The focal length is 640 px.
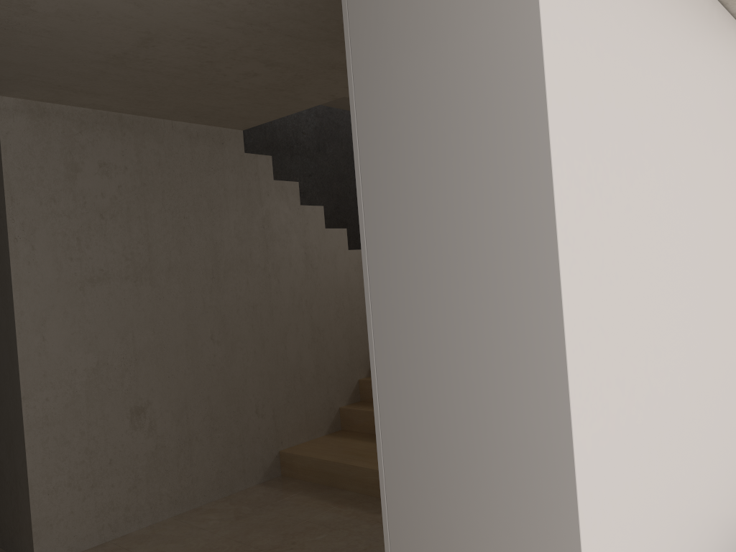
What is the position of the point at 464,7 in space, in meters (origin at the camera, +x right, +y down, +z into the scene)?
(0.24, -0.66, 1.57)

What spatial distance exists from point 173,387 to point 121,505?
0.73 meters

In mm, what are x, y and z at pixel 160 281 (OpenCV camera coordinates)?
(-1298, 34, 3989)

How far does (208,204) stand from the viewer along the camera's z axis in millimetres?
4291

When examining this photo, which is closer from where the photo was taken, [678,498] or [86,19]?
[678,498]

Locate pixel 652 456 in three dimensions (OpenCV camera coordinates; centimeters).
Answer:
(82, 52, 184)

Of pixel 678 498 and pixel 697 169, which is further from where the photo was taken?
pixel 697 169

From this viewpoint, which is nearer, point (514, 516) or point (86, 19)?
point (514, 516)

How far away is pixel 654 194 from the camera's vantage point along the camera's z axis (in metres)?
1.98

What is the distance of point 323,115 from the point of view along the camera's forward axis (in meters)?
6.31

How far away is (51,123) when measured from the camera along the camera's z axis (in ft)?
11.6

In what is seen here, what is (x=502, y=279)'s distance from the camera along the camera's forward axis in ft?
5.07

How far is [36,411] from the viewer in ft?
11.2

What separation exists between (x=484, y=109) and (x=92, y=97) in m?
2.71

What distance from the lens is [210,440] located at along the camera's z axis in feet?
13.8

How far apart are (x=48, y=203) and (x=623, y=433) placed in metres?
3.15

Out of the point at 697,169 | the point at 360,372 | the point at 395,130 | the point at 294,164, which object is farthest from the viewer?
the point at 294,164

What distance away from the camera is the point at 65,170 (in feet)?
11.8

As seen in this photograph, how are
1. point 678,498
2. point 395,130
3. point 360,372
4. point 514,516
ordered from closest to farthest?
point 514,516 → point 395,130 → point 678,498 → point 360,372

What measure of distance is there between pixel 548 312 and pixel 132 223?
3055 mm

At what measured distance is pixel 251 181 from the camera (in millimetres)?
4575

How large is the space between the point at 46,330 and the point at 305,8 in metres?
2.22

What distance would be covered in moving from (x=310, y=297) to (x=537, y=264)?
357 centimetres
